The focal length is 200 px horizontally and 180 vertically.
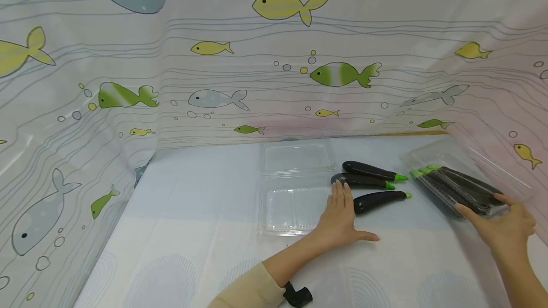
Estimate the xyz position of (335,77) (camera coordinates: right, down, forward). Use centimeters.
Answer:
(14.6, -21.7, 51.1)

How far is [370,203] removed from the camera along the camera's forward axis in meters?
0.495

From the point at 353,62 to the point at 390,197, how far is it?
0.382 m

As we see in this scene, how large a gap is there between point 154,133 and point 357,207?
0.595 meters

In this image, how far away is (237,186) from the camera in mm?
574

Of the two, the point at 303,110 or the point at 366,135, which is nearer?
the point at 303,110

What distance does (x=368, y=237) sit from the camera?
0.407 m

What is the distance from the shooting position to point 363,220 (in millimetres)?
477

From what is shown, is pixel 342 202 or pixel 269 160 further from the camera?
pixel 269 160

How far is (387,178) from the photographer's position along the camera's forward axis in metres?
0.534

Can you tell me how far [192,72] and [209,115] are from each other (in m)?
0.146

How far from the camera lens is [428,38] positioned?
434 mm

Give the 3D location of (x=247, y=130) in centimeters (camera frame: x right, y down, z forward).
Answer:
(-9.8, -8.6, 65.7)

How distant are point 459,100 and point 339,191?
45.7 cm

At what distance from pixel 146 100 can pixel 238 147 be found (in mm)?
295

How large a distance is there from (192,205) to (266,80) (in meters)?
0.421

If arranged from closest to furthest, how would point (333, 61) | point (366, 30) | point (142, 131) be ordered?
point (366, 30) → point (333, 61) → point (142, 131)

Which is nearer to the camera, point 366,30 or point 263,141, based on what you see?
point 366,30

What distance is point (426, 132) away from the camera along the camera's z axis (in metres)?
0.680

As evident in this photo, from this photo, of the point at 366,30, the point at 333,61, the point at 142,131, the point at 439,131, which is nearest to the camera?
the point at 366,30

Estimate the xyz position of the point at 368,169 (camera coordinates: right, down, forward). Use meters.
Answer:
(0.251, 0.047, 0.557)

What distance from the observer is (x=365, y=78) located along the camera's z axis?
51.6cm

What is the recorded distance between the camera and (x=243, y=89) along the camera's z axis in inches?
21.17
